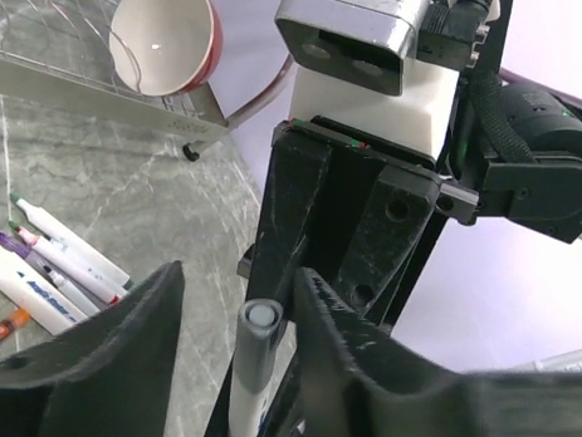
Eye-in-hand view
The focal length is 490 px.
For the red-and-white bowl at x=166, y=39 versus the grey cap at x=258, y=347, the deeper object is the red-and-white bowl.
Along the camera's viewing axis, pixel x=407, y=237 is 16.9 centimeters out.
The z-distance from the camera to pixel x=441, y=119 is 17.6 centimeters.
